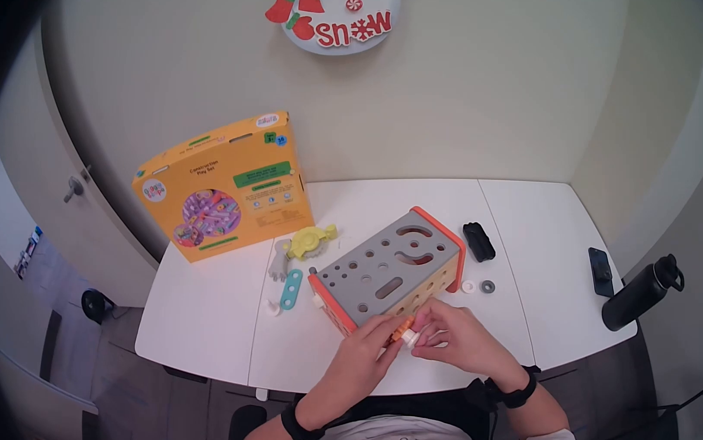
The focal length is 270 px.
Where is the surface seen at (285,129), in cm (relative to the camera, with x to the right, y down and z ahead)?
(-13.6, -18.3, 50.6)

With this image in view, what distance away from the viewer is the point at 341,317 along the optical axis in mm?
383

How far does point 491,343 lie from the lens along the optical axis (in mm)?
281

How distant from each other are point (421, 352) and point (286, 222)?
0.471 m

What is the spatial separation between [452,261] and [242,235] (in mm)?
521

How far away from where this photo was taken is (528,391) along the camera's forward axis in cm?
24.5

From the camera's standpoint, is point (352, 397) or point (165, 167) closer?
point (352, 397)

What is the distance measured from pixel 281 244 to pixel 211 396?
108.5cm

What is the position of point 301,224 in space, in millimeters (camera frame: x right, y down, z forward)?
(-129, 11, 682)

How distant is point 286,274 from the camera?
616mm

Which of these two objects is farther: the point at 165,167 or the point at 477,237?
the point at 477,237

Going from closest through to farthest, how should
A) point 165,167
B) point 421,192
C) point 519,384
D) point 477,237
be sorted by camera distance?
point 519,384, point 165,167, point 477,237, point 421,192

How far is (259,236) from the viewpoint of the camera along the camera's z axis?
2.255 ft

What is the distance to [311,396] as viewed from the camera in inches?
11.60

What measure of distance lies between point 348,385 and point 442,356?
0.427 feet

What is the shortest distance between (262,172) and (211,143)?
13.4cm

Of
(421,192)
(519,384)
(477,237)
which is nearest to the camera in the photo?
(519,384)

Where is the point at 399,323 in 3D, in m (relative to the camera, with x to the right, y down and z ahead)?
(0.063, 0.139, 0.334)

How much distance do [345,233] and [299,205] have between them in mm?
147

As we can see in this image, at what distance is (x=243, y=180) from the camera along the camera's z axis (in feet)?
1.836

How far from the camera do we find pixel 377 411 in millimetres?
441

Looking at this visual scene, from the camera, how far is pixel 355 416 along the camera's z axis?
1.448 feet
